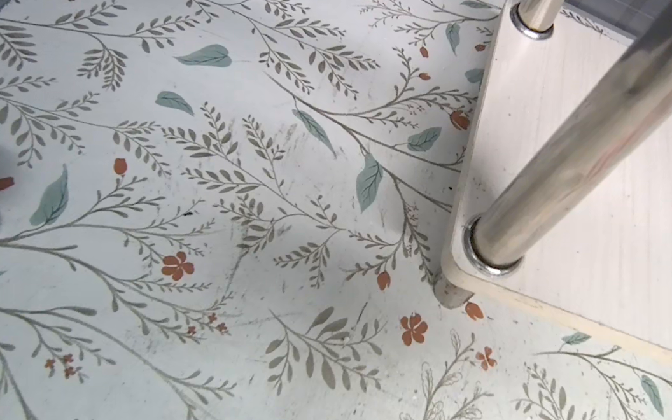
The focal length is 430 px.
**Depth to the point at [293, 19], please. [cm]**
32.8

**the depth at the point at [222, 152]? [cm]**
27.6

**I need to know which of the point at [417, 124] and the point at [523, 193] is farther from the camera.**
point at [417, 124]

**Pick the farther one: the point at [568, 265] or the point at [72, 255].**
point at [72, 255]

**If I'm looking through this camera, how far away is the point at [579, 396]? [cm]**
22.7

